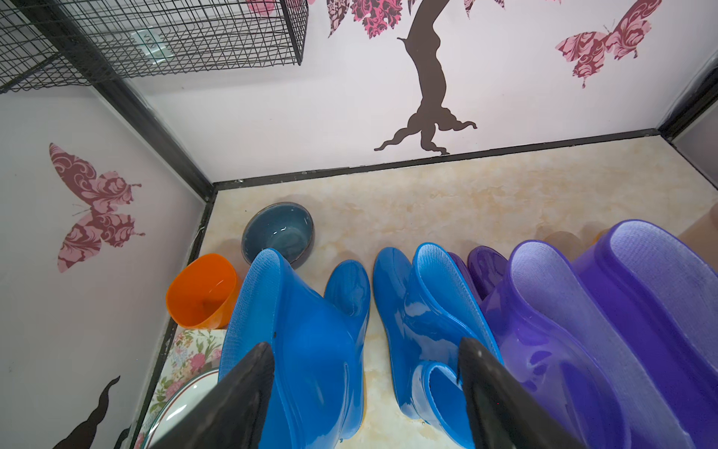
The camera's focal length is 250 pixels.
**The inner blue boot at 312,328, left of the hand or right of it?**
left

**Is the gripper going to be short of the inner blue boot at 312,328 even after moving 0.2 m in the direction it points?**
nope

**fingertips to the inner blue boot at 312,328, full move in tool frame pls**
left by 0.049 m, down by 0.121 m and forward by 0.115 m

